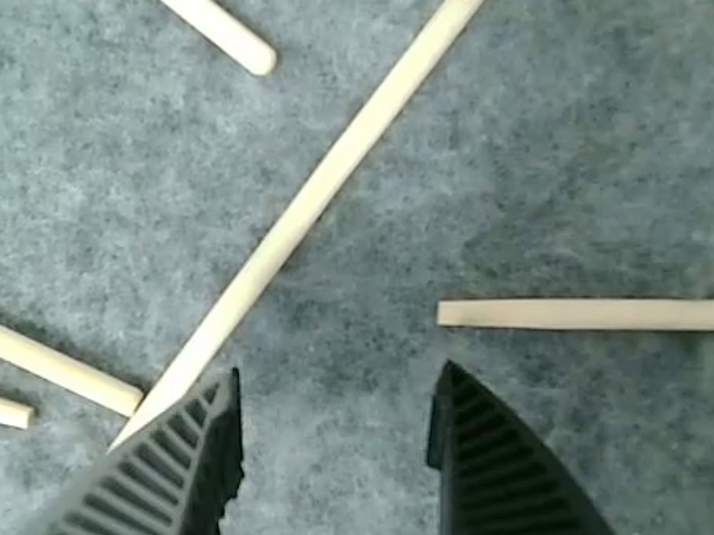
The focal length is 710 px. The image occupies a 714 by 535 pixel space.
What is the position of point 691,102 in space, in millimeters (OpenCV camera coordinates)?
(60, -30, 136)

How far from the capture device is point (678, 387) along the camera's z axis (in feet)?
0.456

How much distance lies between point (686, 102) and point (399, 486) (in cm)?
8.9

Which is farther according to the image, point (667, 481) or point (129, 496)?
point (667, 481)

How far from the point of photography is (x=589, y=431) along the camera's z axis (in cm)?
14.0

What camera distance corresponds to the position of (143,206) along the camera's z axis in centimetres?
13.8

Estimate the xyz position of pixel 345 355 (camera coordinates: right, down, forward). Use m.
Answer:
(-0.002, 0.017, 0.139)

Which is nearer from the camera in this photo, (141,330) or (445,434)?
(445,434)

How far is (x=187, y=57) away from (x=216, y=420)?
0.228 ft

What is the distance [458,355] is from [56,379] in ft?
0.258

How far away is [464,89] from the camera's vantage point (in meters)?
0.136

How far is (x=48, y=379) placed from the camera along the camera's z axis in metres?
0.139

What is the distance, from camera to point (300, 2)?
13.5 cm

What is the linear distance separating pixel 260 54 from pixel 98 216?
4.4 cm

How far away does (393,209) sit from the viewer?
0.137 metres

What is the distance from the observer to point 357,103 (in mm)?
136

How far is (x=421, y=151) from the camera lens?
0.137m

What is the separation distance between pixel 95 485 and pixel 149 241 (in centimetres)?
5.7

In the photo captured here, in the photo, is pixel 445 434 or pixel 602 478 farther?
pixel 602 478

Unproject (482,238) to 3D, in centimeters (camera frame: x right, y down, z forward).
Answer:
(2.4, -0.5, 13.7)

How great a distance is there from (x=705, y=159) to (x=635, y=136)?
0.013 metres
